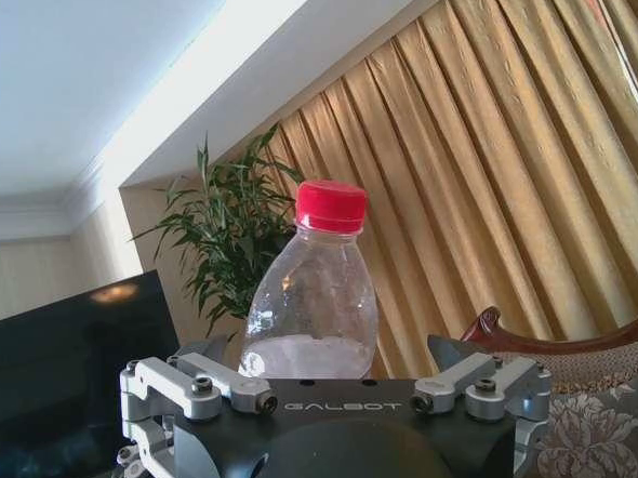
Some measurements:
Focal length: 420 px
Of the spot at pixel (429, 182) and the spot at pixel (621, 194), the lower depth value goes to the spot at pixel (621, 194).
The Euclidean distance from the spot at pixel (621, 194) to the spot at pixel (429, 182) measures 2.8 ft.
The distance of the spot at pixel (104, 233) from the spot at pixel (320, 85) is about 5.7 ft.
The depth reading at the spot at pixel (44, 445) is 6.7 ft.
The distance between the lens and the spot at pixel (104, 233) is 9.4 ft.
